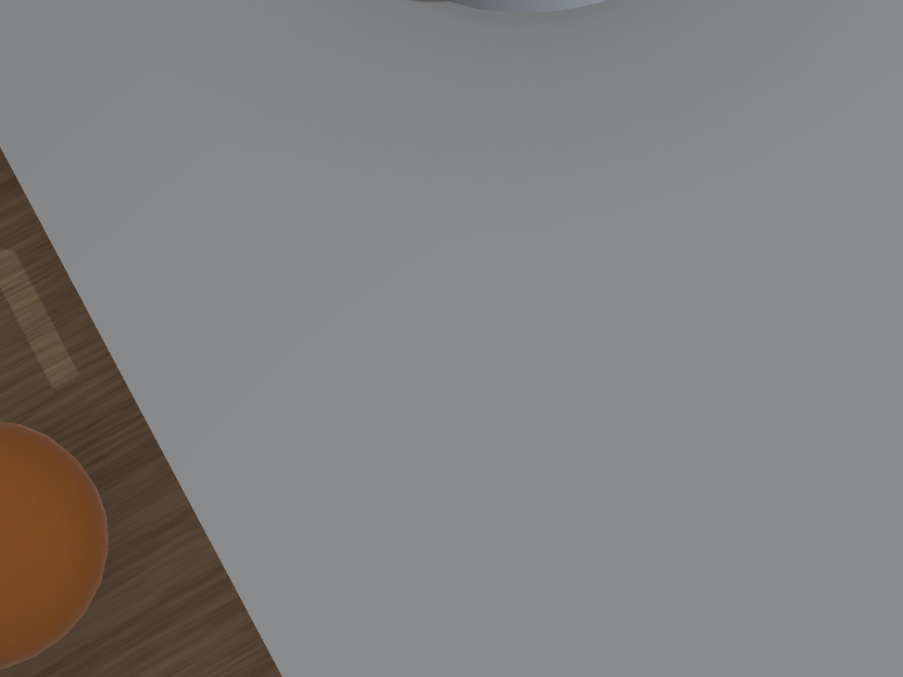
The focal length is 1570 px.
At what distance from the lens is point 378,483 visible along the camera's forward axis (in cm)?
24.3

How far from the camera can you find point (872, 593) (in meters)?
0.238

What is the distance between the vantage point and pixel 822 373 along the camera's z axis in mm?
249

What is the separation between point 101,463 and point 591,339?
34.7 cm

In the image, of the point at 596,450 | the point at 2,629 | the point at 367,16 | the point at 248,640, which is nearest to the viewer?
the point at 596,450

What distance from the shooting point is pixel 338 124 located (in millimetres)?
262

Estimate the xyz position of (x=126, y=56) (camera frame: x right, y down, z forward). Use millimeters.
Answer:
(-55, -48, 265)

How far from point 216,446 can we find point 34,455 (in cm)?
27.2

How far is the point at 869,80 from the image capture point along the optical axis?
0.873 feet

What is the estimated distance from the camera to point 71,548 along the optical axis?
49.3 cm

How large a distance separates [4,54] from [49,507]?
0.824 ft

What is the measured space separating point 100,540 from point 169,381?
27.6 centimetres

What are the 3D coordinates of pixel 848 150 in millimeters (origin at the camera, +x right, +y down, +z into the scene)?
(66, -32, 262)

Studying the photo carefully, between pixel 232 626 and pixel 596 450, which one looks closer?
pixel 596 450

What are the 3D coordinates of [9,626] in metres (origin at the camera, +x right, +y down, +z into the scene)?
(-0.137, 0.089, 0.484)

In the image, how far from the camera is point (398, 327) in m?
0.251

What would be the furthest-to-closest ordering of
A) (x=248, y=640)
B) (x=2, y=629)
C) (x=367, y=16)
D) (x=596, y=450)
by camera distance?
(x=248, y=640) > (x=2, y=629) > (x=367, y=16) > (x=596, y=450)

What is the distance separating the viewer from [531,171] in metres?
0.260

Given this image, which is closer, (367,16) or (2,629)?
(367,16)

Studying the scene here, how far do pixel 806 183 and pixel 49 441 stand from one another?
32.3 centimetres

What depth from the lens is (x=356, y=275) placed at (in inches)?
9.98

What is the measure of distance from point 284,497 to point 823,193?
10.1 centimetres

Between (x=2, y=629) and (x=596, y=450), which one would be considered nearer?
(x=596, y=450)
